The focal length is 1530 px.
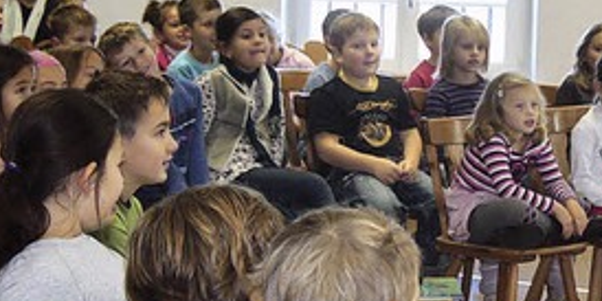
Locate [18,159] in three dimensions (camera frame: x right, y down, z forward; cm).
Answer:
(-54, 2, 298)

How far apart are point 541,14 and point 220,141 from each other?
318cm

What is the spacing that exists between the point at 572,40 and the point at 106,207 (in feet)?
17.6

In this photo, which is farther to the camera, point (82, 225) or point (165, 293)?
point (82, 225)

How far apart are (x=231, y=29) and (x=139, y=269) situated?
3.19 m

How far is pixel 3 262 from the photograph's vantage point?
2.85 meters

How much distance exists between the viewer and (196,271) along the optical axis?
2.17m

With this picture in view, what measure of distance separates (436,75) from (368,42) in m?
0.90

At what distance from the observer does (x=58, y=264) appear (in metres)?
2.75

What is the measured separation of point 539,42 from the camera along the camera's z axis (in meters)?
8.01

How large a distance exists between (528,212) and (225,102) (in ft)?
3.85

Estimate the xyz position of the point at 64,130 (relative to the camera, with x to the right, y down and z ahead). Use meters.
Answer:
(-0.45, -0.04, 2.95)

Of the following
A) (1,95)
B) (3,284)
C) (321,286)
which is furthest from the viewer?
(1,95)

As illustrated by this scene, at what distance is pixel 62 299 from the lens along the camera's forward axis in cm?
270

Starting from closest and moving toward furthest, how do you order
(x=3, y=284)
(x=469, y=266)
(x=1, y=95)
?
(x=3, y=284) → (x=1, y=95) → (x=469, y=266)

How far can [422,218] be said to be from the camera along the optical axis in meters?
5.47

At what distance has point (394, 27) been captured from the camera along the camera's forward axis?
27.4 ft

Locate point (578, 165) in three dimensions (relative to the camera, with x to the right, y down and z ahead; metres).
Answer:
(0.95, 0.05, 5.16)

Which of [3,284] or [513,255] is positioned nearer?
[3,284]

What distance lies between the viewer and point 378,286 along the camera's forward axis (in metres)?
1.85

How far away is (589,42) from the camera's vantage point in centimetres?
591

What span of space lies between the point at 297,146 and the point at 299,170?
2.12ft

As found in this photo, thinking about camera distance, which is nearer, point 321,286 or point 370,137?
point 321,286
